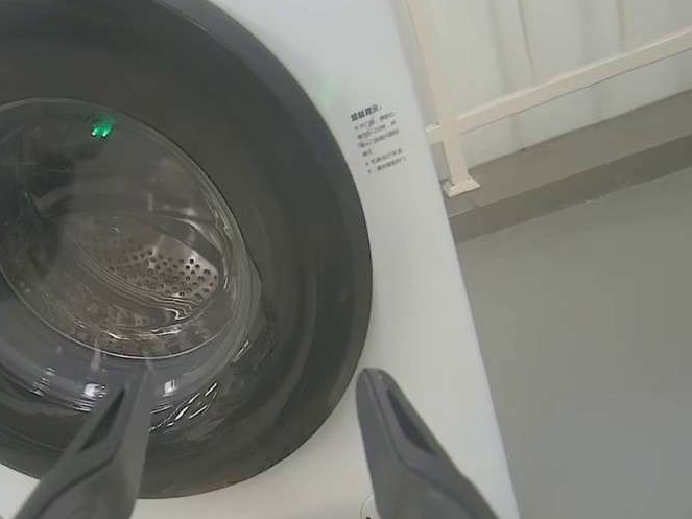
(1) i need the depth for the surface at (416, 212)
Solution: 42.5 centimetres
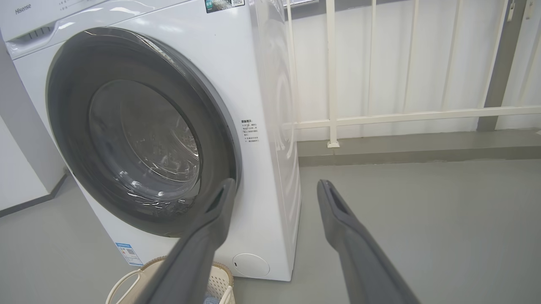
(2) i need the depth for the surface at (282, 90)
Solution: 55.9 centimetres
